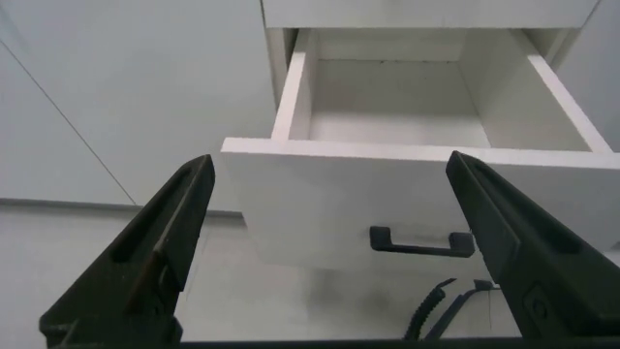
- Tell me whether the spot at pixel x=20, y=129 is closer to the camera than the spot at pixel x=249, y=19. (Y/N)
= N
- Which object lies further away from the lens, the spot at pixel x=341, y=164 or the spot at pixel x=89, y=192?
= spot at pixel x=89, y=192
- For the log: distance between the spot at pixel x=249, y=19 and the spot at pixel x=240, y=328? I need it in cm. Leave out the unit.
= 56.1
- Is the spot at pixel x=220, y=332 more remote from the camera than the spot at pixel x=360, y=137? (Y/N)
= Y
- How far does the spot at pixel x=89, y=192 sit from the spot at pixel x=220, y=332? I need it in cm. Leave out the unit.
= 40.9
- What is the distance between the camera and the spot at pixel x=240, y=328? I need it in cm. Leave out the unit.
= 64.8
